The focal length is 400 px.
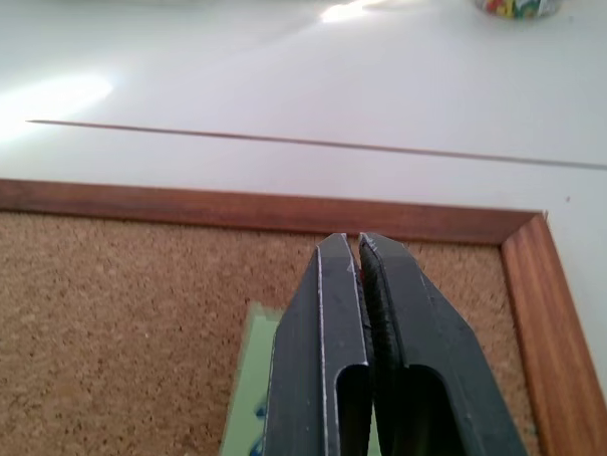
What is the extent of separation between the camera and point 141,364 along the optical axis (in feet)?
0.410

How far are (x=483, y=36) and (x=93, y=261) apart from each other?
10.46 inches

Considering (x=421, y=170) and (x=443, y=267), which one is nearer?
(x=443, y=267)

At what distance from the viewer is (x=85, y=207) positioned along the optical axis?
16.6 centimetres

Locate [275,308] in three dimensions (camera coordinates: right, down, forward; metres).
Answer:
(-0.010, 0.028, 0.135)

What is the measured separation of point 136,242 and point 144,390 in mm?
60

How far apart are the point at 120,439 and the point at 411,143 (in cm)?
16.8

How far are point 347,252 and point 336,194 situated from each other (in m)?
0.089

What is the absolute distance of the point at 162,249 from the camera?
0.154 metres

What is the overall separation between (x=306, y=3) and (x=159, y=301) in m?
0.265

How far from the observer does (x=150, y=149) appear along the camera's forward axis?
7.71 inches

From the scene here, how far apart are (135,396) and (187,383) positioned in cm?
1.6

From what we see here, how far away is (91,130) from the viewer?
20.8 cm

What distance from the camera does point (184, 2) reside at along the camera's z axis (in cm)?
31.3

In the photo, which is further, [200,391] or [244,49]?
[244,49]

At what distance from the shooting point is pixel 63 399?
11.8cm

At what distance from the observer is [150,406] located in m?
0.117

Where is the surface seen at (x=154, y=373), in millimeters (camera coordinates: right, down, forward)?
(-47, 46, 123)

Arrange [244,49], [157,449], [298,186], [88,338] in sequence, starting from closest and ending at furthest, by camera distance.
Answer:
[157,449] < [88,338] < [298,186] < [244,49]

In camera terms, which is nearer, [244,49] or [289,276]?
[289,276]

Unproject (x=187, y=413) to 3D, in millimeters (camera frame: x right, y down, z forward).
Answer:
(-34, 55, 115)

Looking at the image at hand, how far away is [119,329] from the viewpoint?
0.133 m

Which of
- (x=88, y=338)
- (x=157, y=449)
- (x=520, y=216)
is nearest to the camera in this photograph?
(x=157, y=449)
